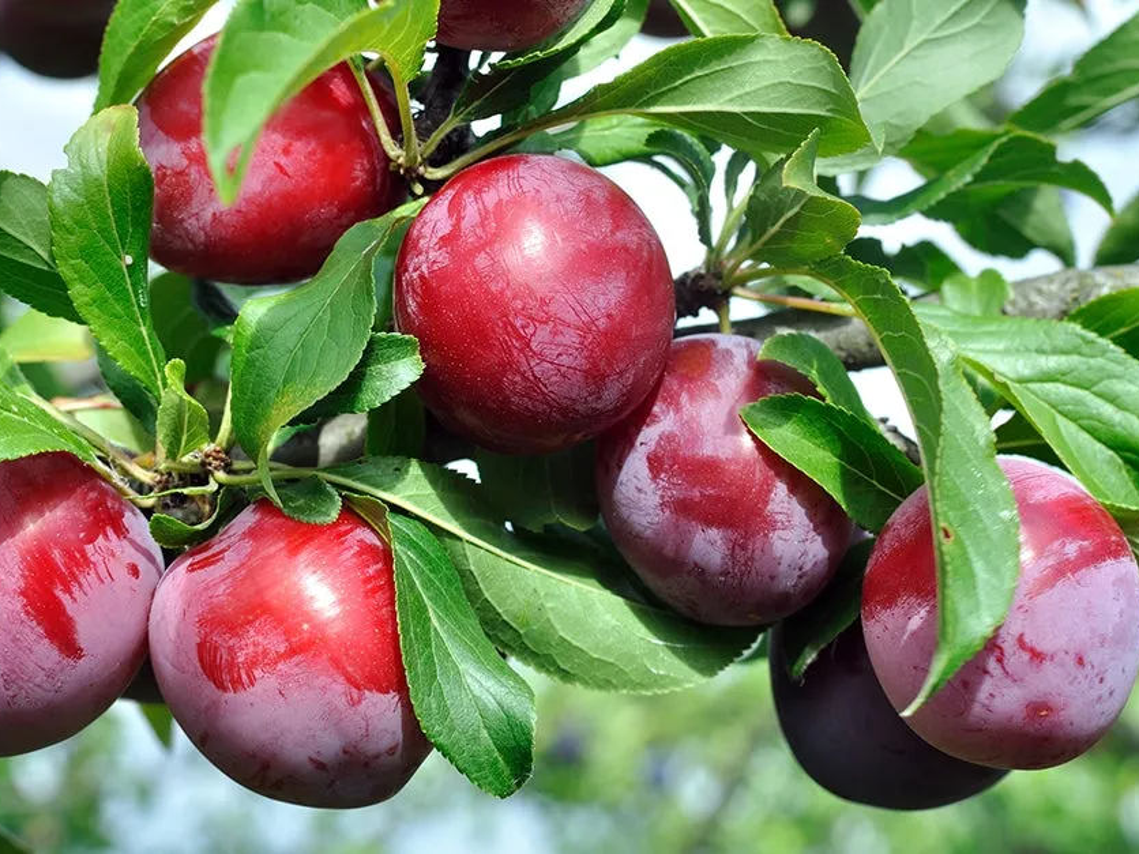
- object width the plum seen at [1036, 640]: 4.8 centimetres
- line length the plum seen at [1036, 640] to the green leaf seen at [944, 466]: 3.9 centimetres
